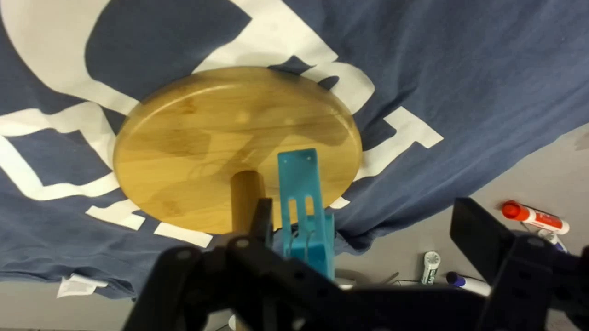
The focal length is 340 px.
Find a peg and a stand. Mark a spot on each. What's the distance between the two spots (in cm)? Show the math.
Peg: at (247, 201), depth ~ 21.0 cm
Stand: at (226, 129), depth ~ 19.2 cm
Gap across the image ~ 4.4 cm
Depth gap = 21.0 - 19.2 = 1.8 cm
Straight-line distance = sqrt(gap across the image**2 + depth gap**2) = sqrt(4.4**2 + 1.8**2) = 4.8 cm
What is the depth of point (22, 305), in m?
0.375
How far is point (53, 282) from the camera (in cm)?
31.9
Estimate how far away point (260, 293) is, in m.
0.098
